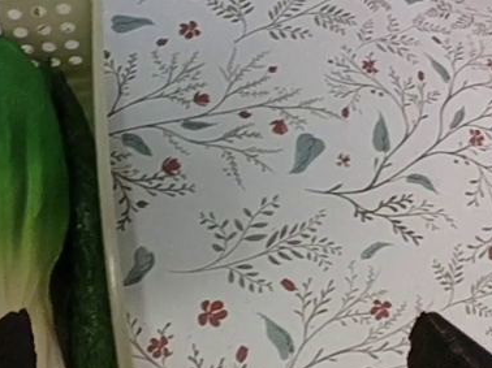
To get my fingers lined up with the basket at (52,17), which way and how far do I move sideways?
A. left: 10 centimeters B. right: 10 centimeters
A
Measure how far the basket sits above or below the gripper's centerline in the wrist view.
A. down: 4 centimeters B. up: 4 centimeters
B
How deep is the green cucumber at (87,340) relative to the fingertips, in the gripper's pointing direction?
A. 12 centimeters B. 7 centimeters C. 21 centimeters D. 4 centimeters
B
Looking at this wrist-camera photo, should the end effector go up or down to be pointed right at the green cucumber at (87,340)?
A. down B. up
A
Would moving the gripper 34 centimeters in its pointing direction leave it still before the basket?
A. Yes B. No
B
Would lining up on the green cucumber at (87,340) mean heading right?
A. Yes B. No
B
